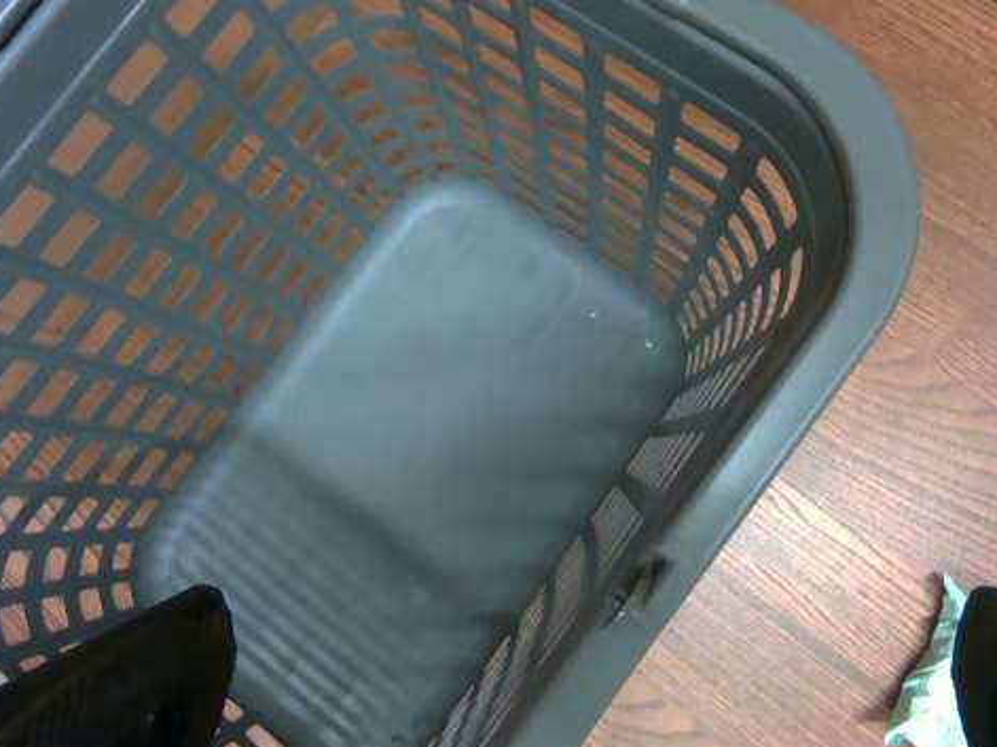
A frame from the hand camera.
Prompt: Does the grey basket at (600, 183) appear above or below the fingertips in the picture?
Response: Above.

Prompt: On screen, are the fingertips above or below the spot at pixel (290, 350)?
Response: Below.

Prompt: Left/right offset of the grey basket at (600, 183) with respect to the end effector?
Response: Right 1.0 centimetres.

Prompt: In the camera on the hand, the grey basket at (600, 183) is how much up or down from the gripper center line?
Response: Up 0.8 centimetres.

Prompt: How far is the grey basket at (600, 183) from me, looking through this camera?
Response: About 35.8 centimetres.

